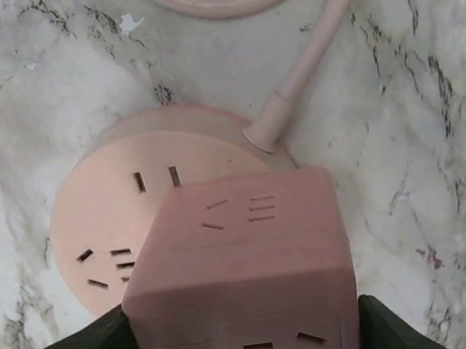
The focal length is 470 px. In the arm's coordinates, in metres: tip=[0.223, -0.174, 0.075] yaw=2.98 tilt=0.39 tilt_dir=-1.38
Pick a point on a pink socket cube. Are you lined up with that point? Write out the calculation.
Pink socket cube: at (242, 304)
Where the gripper would land: (255, 306)
Error right in the picture ≈ 0.002 m
Error up in the picture ≈ 0.021 m
Picture right, in the arm's axes = (cos(yaw), sin(yaw)) = (cos(2.98), sin(2.98)) = (-0.987, 0.161)
Picture up, in the arm's axes = (-sin(yaw), cos(yaw)) = (-0.161, -0.987)
Move = error right * picture right + error up * picture up = 0.002 * (-0.987, 0.161) + 0.021 * (-0.161, -0.987) = (-0.005, -0.020) m
New position = tip + move = (0.223, -0.174) + (-0.005, -0.020) = (0.218, -0.194) m
Length of the move = sqrt((-0.005)^2 + (-0.020)^2) = 0.021 m
Lined up (within 0.02 m)? 0.021 >= 0.02, so no
